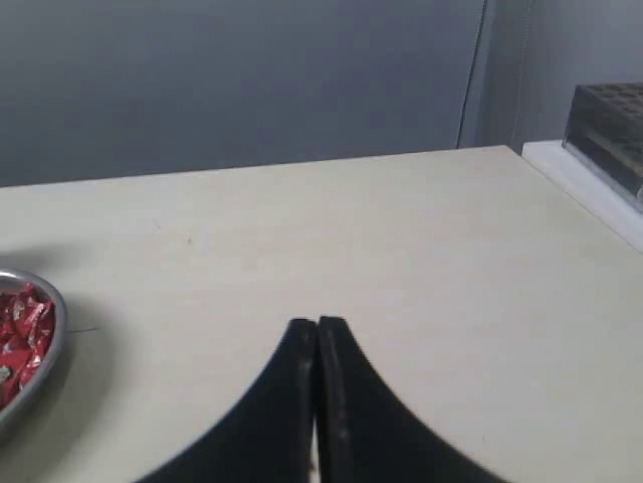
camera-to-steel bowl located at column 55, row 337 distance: 35.8 centimetres
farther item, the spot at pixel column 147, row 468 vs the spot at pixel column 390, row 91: The spot at pixel column 390, row 91
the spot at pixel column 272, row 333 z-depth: 41.0 centimetres
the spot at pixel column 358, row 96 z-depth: 93.1 centimetres
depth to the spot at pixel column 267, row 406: 7.8 centimetres
